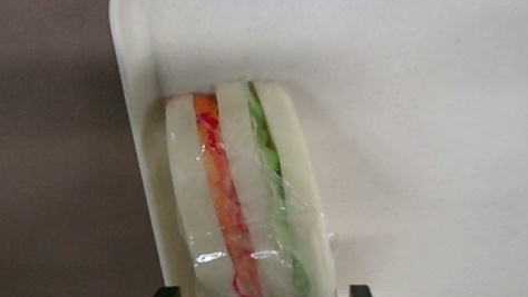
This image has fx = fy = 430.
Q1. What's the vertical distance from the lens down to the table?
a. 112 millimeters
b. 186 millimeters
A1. b

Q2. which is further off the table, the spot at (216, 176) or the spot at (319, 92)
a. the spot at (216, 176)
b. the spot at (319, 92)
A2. a

